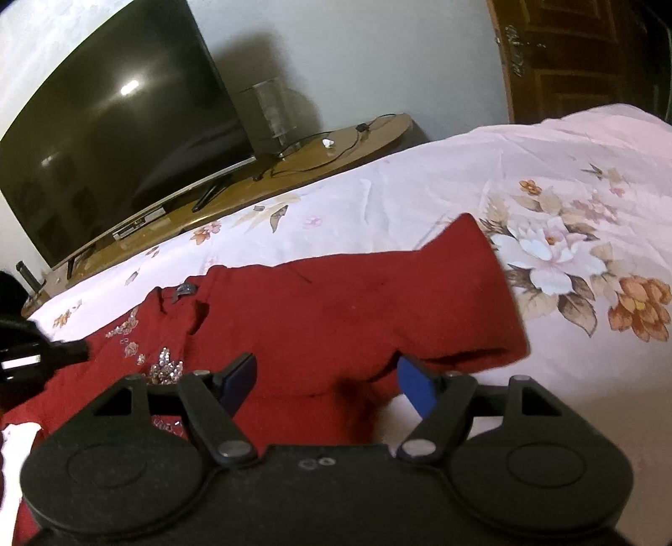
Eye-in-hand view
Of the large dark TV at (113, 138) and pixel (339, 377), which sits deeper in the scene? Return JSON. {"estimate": "large dark TV at (113, 138)"}
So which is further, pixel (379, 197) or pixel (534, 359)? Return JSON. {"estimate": "pixel (379, 197)"}
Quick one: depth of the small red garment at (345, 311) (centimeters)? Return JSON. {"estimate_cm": 25.7}
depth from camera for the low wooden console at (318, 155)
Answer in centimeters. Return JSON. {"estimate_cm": 87.3}
